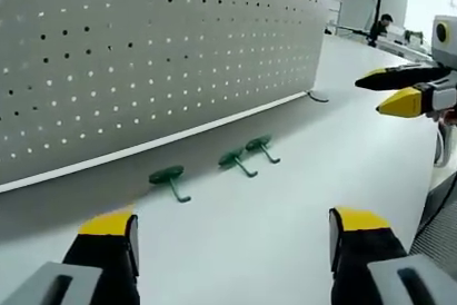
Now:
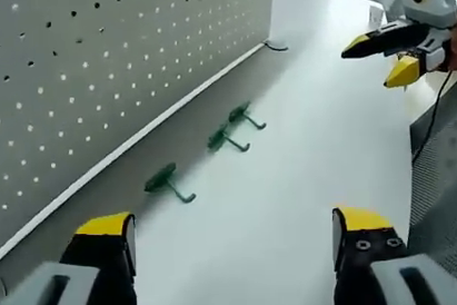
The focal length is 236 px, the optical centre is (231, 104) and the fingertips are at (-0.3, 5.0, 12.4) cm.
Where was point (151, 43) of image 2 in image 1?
[192, 65]
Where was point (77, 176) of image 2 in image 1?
[98, 154]
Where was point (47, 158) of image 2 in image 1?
[79, 128]
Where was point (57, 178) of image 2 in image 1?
[82, 148]
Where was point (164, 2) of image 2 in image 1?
[209, 33]
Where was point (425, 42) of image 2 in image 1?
[438, 81]
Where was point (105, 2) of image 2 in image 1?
[156, 21]
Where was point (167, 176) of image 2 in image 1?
[171, 176]
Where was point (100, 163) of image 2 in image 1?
[121, 151]
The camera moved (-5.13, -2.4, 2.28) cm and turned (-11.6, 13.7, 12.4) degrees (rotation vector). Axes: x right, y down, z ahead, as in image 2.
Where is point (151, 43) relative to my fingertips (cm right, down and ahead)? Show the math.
In image 1: (192, 65)
Lens distortion: too large to triangulate
Depth ≈ 26.2 cm
Right of the camera ≈ -9.5 cm
Down from the camera ≈ -7.2 cm
Offset = (right, down, depth) - fingertips = (-9.5, -7.2, 26.2) - (-0.3, 5.0, 12.4) = (-9.2, -12.2, 13.8) cm
Between the fingers? no
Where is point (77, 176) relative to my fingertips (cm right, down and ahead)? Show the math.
In image 1: (98, 154)
Lens distortion: too large to triangulate
Depth ≈ 21.8 cm
Right of the camera ≈ -17.7 cm
Down from the camera ≈ 8.2 cm
Offset = (right, down, depth) - fingertips = (-17.7, 8.2, 21.8) - (-0.3, 5.0, 12.4) = (-17.4, 3.2, 9.4) cm
Between the fingers? no
